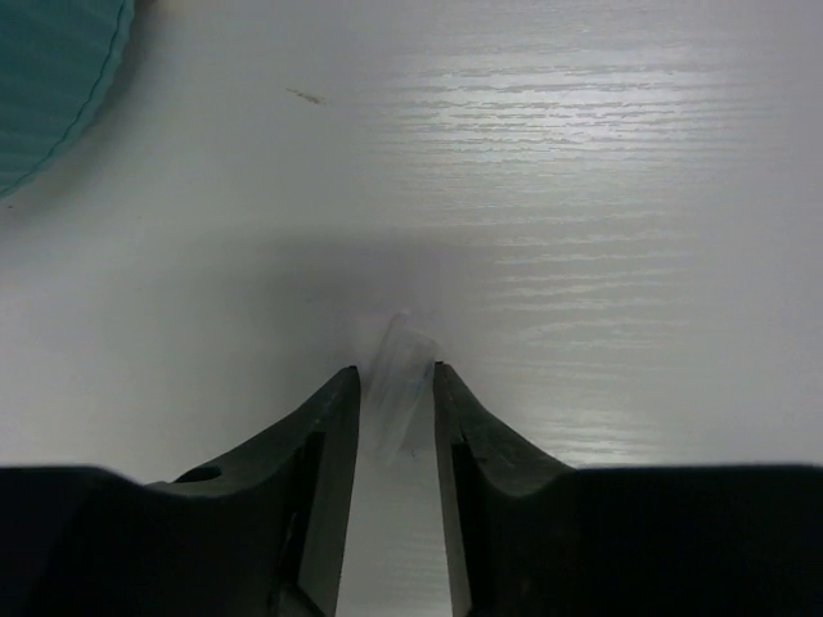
Fingertips to the round teal plastic cup: how far?
~0.109 m.

